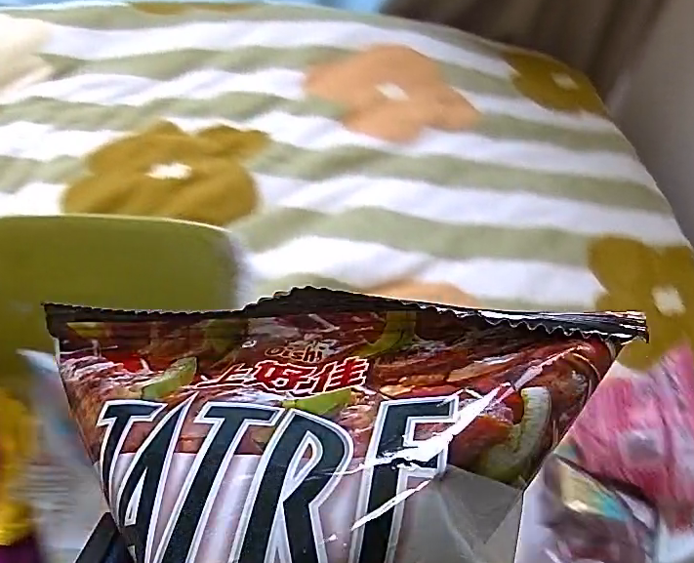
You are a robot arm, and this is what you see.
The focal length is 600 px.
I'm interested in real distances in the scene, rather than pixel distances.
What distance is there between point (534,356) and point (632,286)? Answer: 80.2 cm
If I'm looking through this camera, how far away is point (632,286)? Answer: 79.7 cm
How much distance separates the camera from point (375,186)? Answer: 82.2 cm
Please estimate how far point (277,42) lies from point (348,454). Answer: 102.1 cm
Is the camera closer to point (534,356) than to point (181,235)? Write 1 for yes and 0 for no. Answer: 1
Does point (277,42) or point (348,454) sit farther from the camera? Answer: point (277,42)
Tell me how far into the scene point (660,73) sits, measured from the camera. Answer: 115.1 cm
